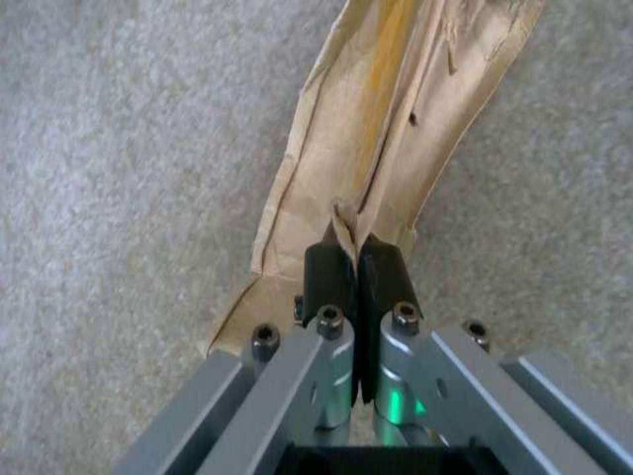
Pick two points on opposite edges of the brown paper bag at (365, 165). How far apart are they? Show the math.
Physical size ~ 7.2 cm
Edges: (292, 125), (425, 198)
Size in the image = sqrt((425 - 292)**2 + (198 - 125)**2) = 152 px
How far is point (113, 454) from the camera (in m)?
0.19
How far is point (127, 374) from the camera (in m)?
0.19
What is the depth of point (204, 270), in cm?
18.1
